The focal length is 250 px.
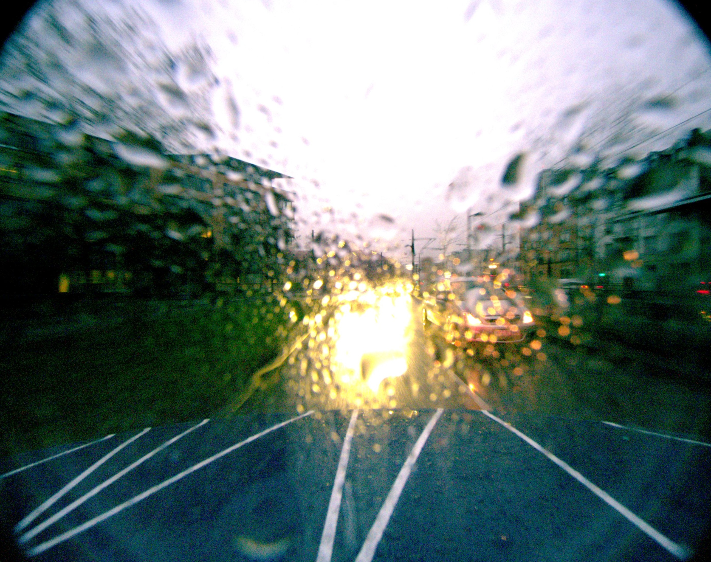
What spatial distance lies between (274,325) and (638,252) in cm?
4811

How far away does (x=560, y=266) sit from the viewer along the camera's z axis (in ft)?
153

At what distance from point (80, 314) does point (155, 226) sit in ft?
30.8

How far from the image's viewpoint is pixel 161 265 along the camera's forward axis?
714 inches

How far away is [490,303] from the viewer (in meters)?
5.80

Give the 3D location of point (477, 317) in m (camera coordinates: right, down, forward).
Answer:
(2.89, 0.79, 5.95)

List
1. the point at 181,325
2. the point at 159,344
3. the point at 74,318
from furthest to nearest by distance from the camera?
the point at 74,318, the point at 181,325, the point at 159,344

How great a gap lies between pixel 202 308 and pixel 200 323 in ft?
20.0

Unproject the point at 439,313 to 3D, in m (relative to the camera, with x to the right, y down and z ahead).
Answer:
(2.15, 0.79, 6.54)

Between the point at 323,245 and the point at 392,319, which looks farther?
the point at 323,245

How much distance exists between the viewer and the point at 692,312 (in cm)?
400

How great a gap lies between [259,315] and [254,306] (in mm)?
4010

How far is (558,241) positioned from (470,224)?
47.8 meters

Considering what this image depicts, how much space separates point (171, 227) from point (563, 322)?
26114 millimetres

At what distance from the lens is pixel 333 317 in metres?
11.7

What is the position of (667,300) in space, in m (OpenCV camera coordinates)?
(5.30, 0.29, 4.26)

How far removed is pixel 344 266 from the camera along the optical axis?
43746mm

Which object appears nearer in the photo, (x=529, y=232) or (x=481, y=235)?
(x=481, y=235)

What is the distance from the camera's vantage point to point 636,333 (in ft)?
16.4

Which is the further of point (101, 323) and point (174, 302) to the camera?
point (174, 302)

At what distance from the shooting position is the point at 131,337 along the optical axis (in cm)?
651

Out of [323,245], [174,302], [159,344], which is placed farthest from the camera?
[323,245]

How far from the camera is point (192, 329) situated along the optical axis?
8.05m
